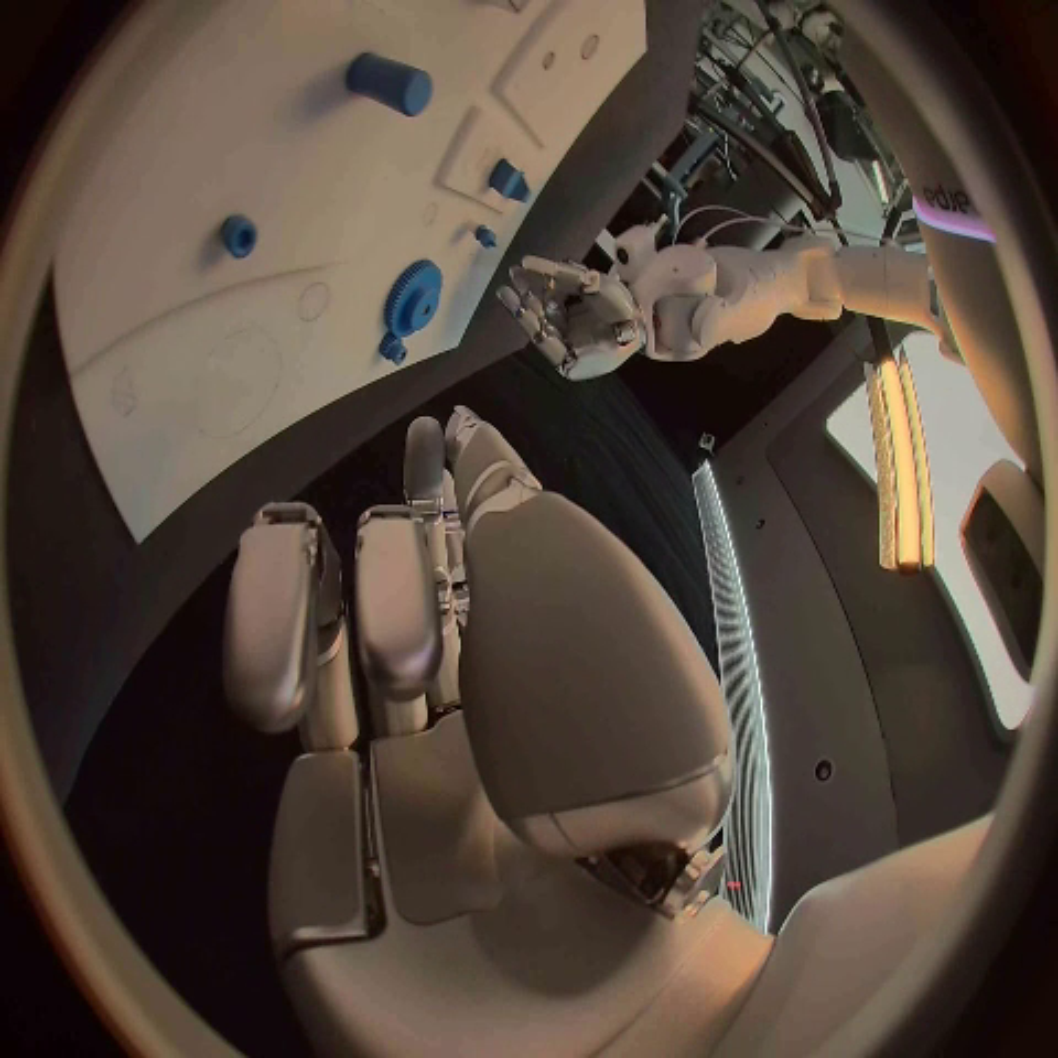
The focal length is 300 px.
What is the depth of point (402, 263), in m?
0.18
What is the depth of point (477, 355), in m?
0.53
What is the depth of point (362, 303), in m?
0.18
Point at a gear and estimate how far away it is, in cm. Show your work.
Pixel: (415, 294)
Edges: (390, 334), (436, 266)
Size in pixels = sqrt((436 - 390)**2 + (334 - 266)**2) = 82 px
Actual size ~ 6.1 cm
Depth = focal length * actual size / size in pixels = 300 * 6.1 / 82 = 22.3 cm
